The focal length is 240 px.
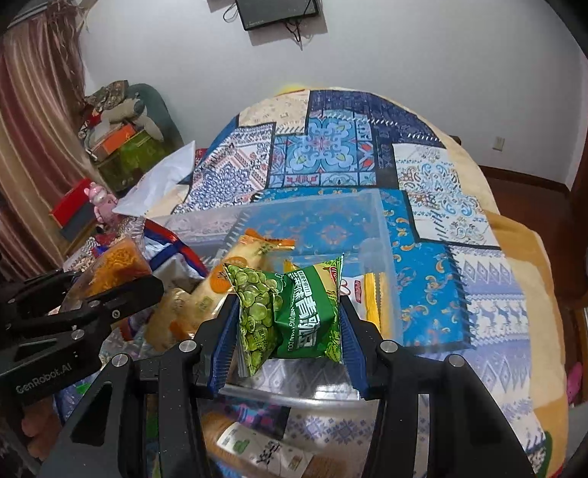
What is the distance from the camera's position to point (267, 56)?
99.9 centimetres

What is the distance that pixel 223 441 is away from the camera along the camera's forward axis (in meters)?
0.106

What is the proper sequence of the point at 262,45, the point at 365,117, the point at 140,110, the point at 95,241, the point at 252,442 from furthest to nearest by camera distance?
the point at 140,110 → the point at 262,45 → the point at 95,241 → the point at 365,117 → the point at 252,442

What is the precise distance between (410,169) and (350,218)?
228 millimetres

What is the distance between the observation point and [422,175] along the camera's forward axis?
13.46 inches

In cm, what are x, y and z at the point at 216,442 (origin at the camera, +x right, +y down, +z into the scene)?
(-5.0, 13.3, 10.6)

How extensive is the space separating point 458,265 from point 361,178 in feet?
0.761

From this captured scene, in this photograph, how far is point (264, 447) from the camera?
0.104m

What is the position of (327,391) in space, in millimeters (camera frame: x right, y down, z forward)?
(26, 115, 151)

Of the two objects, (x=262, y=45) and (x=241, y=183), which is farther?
(x=262, y=45)

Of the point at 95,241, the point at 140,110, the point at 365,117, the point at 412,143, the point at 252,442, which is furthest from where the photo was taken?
the point at 140,110

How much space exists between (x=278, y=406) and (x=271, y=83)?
1.408 meters

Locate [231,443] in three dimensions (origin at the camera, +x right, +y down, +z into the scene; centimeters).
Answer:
(-3.9, 13.1, 10.4)

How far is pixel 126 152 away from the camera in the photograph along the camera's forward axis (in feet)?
3.745

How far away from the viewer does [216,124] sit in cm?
138.6

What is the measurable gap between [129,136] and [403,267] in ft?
5.456

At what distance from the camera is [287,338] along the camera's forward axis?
0.326 feet

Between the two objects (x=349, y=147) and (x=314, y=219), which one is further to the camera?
(x=349, y=147)

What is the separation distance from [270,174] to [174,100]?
4.634 feet

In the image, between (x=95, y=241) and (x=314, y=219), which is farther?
(x=95, y=241)

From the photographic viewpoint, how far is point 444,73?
0.810m

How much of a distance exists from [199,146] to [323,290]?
1737 mm

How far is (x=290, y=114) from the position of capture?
1.482 ft
